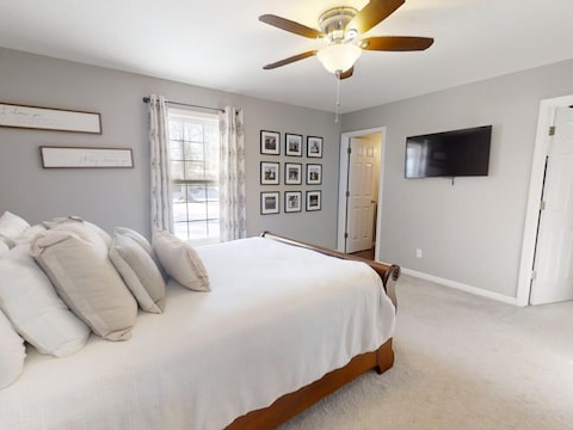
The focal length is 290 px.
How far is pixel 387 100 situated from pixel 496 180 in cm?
170

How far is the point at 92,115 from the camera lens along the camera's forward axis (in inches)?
108

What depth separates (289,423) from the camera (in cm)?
158

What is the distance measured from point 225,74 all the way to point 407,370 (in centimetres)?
313

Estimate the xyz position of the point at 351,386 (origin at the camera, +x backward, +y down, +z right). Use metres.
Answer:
(-1.87, 1.10, 0.41)

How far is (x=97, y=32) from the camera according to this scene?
6.99ft

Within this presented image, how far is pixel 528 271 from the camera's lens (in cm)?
310

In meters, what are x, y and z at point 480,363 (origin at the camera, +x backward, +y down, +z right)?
(-2.15, 1.08, 1.40)

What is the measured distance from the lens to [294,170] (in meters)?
4.30

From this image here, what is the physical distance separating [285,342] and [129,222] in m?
2.45

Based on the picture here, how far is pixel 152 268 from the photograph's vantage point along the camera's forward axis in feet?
4.62

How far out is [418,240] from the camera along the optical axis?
3.97 metres

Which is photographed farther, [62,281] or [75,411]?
[62,281]

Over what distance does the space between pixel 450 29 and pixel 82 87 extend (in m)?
3.21

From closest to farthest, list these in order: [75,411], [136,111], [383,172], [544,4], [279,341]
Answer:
1. [75,411]
2. [279,341]
3. [544,4]
4. [136,111]
5. [383,172]

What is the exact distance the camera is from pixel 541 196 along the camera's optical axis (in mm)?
3013

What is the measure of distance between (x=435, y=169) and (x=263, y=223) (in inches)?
91.7

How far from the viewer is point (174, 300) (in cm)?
144

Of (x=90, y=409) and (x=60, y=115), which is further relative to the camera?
(x=60, y=115)

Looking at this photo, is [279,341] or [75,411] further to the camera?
[279,341]

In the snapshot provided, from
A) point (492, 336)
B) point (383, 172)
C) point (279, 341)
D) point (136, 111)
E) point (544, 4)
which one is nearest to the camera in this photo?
point (279, 341)

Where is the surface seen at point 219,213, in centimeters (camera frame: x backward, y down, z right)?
(-370, -2, -89)

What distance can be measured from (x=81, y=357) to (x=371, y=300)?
1.49 meters
